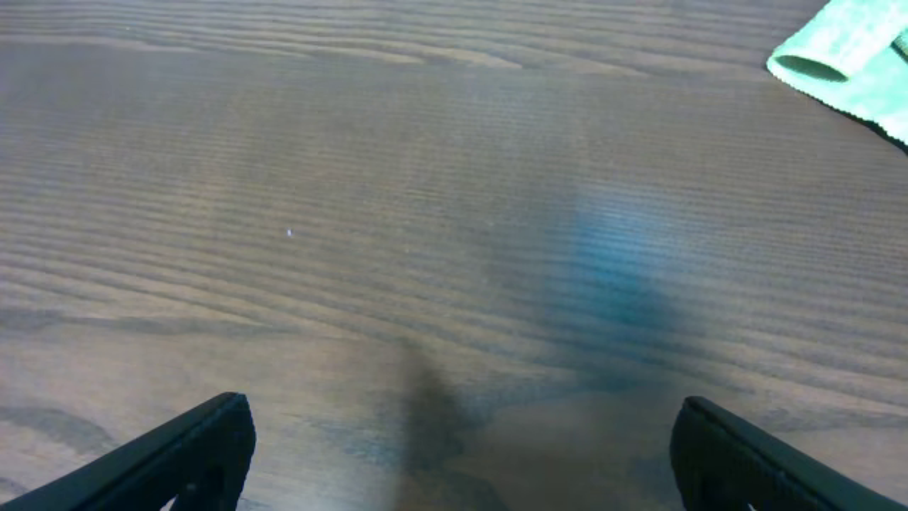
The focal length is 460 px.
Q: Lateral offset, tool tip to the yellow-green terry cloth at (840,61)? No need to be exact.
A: Right by 21 cm
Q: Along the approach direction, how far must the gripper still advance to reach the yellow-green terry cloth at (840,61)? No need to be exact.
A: ~19 cm
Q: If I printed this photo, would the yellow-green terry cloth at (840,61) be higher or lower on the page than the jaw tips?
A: Higher
